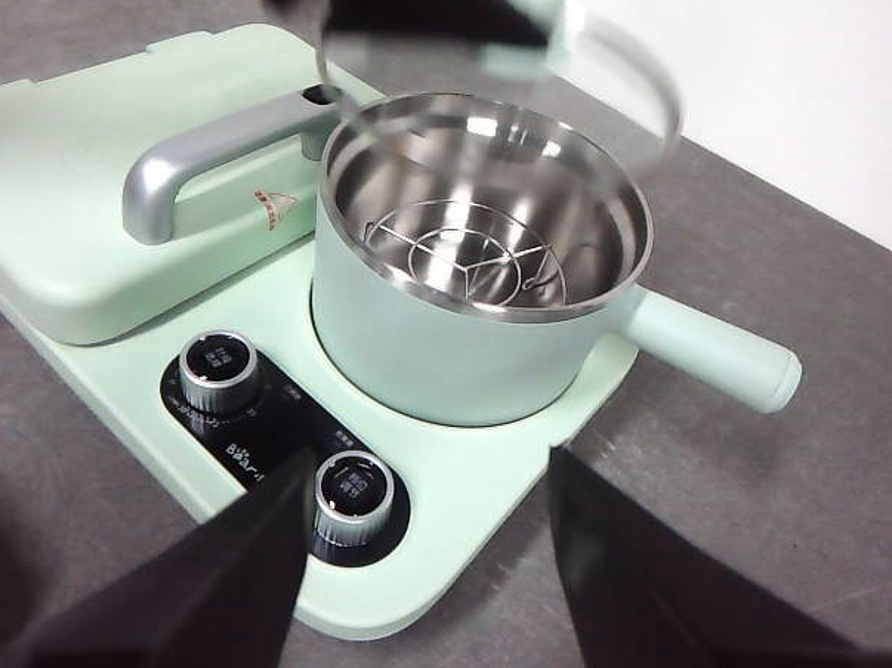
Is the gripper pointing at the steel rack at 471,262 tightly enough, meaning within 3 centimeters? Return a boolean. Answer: false
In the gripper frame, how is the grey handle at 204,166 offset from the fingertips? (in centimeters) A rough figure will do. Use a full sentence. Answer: Measured from the fingertips in the gripper's own frame, the grey handle at 204,166 lies 10 centimeters to the left, 2 centimeters up and 21 centimeters forward.
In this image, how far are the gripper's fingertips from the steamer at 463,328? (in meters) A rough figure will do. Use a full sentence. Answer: From the end effector fingertips to the steamer at 463,328 it is 0.15 meters.
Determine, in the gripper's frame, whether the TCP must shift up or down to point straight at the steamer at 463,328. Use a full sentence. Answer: In the gripper's own frame, the vertical direction toward the steamer at 463,328 is down.
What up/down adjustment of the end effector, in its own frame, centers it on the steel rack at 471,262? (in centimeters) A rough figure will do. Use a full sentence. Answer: The gripper's vertical error to the steel rack at 471,262, expressed in its own frame, is 3 centimeters down.
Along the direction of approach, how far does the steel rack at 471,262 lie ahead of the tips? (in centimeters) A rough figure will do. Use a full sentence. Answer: The forward distance from the fingertips along the tool axis to the steel rack at 471,262 is 24 centimeters.
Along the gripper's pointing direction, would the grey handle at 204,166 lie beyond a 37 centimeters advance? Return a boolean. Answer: false
